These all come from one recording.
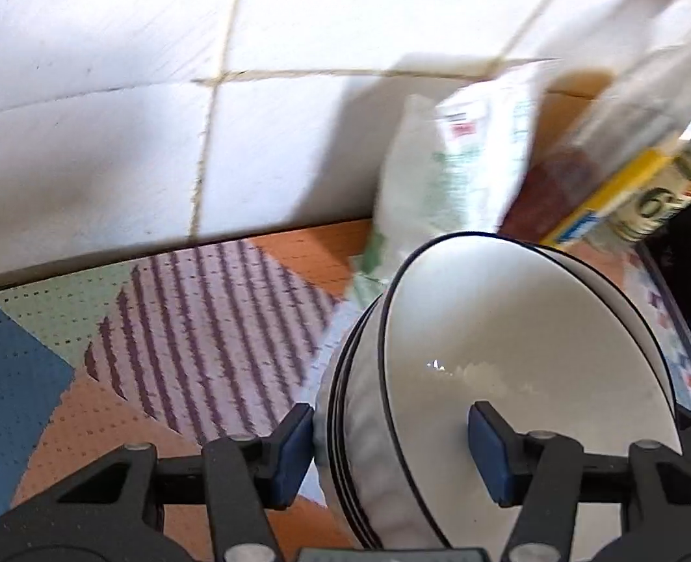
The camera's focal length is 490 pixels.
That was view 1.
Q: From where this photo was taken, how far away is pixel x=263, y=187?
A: 274 millimetres.
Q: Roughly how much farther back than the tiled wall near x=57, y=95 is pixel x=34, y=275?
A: 83 millimetres.
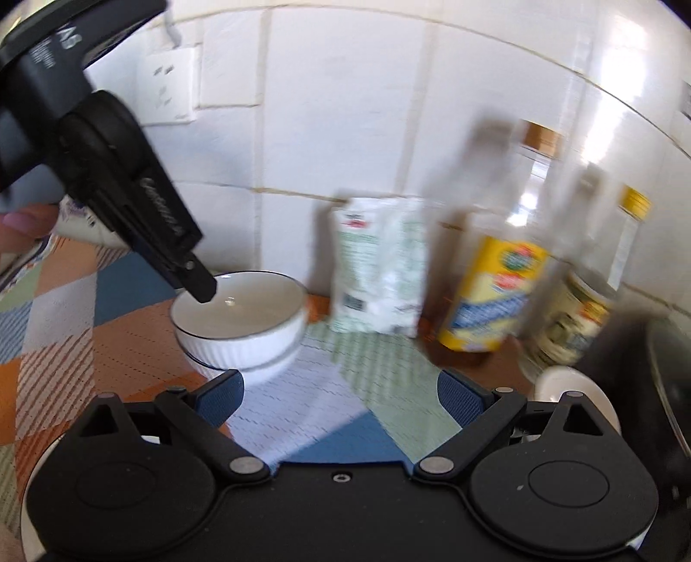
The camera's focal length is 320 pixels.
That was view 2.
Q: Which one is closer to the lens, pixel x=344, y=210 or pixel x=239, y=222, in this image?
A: Pixel x=344, y=210.
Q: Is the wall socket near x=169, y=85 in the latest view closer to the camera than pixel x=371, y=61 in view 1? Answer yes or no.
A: No.
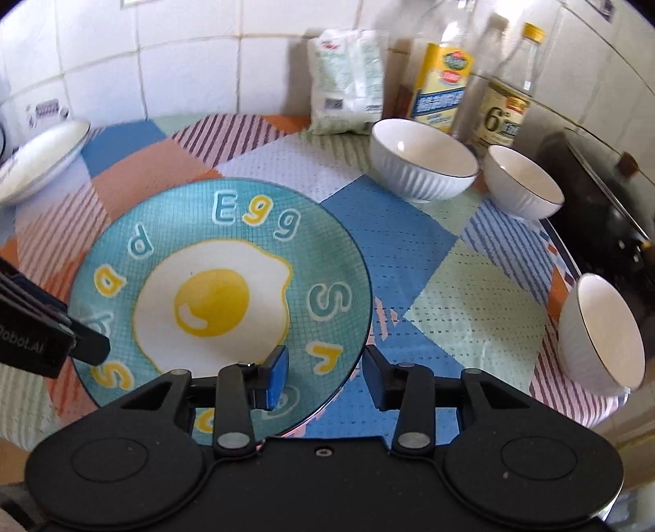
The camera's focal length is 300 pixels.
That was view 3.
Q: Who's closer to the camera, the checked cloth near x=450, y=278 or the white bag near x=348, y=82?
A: The checked cloth.
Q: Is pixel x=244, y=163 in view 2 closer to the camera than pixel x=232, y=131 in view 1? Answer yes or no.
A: No.
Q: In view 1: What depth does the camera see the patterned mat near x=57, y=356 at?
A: 227 millimetres.
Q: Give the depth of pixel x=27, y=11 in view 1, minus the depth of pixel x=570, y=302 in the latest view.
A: -81 millimetres.
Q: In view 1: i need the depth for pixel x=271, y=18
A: 171 millimetres.
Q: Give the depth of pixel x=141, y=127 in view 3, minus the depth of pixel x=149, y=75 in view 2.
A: 88 millimetres.
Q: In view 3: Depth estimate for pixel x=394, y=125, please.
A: 310 millimetres.
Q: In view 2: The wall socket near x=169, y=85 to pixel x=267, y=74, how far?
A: 121 millimetres.
